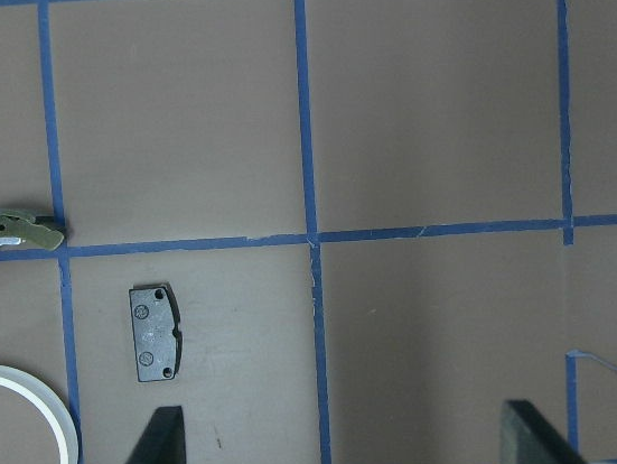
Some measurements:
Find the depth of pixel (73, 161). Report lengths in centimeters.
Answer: 48.9 cm.
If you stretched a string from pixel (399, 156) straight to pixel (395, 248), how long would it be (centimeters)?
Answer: 8.7 cm.
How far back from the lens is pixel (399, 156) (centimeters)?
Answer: 49.4 cm.
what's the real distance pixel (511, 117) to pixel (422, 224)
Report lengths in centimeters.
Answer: 13.1 cm.
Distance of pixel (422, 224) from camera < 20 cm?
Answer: Nope.
